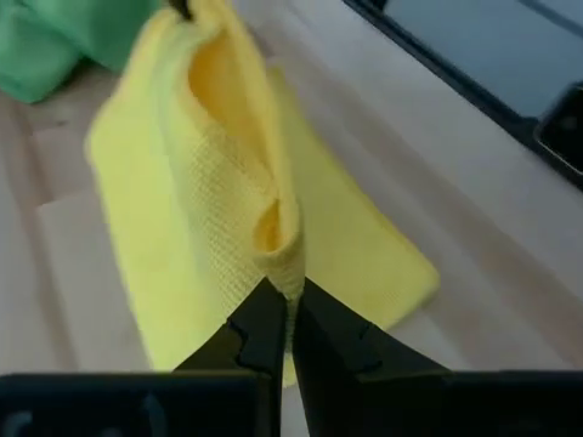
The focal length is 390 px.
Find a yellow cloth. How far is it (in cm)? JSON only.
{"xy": [213, 163], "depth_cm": 13.7}
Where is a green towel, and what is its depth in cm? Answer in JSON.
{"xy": [37, 35], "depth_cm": 31.5}
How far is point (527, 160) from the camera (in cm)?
26.4
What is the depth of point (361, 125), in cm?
28.9
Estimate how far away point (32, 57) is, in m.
0.31
